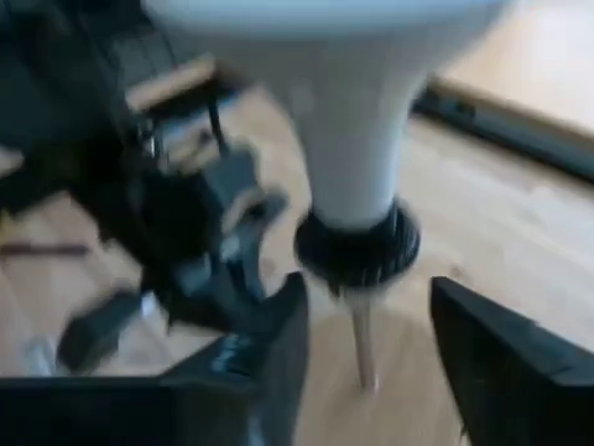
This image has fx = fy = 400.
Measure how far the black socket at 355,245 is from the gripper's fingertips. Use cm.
Around 4.6 centimetres
